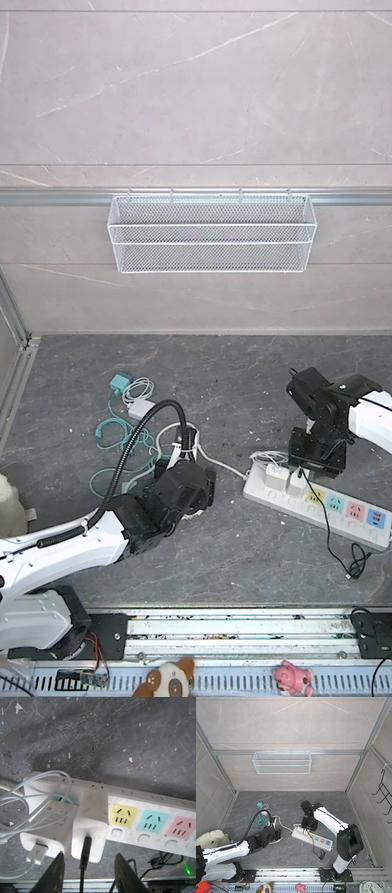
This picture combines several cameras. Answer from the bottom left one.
Input: Measure the sideways offset of the white power strip @ (151, 799) from the jaws. Give it in centimeters.
Output: right: 8.2
Input: How far is the white power strip @ (151, 799) from the tool's pointing line, up or down, in the wrist camera image in centimeters?
Output: up: 1.7
Input: What's the range from the camera to the white power strip @ (151, 799) in centimeters? Just the number.
Output: 14.9
